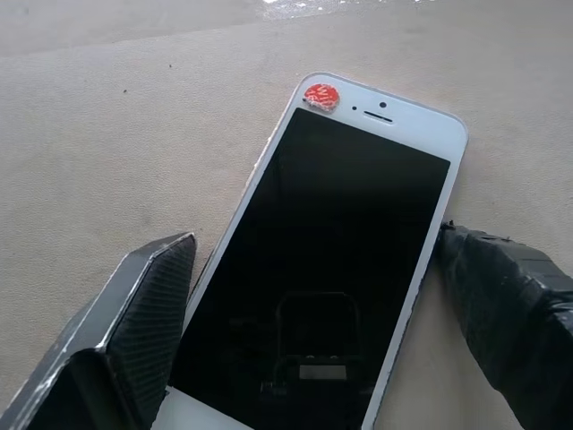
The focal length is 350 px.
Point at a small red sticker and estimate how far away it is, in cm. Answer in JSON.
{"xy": [321, 95], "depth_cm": 12.1}
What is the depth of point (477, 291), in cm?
7.8
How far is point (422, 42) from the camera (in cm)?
13.6
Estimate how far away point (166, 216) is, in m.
0.114
